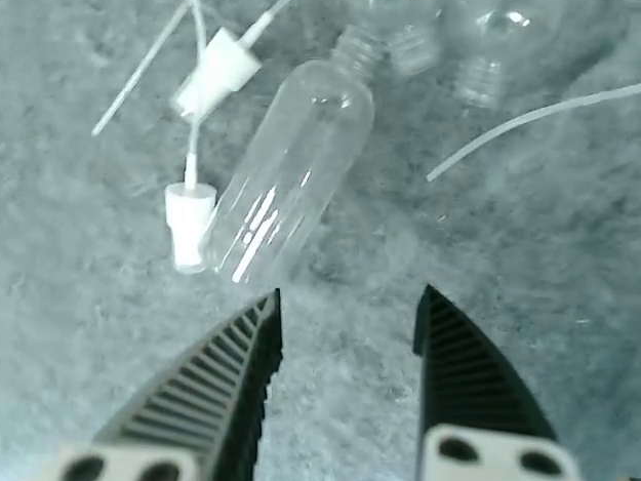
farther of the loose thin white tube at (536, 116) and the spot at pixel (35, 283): The spot at pixel (35, 283)
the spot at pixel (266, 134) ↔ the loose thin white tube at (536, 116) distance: 105 millimeters
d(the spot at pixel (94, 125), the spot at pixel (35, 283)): 87 millimeters
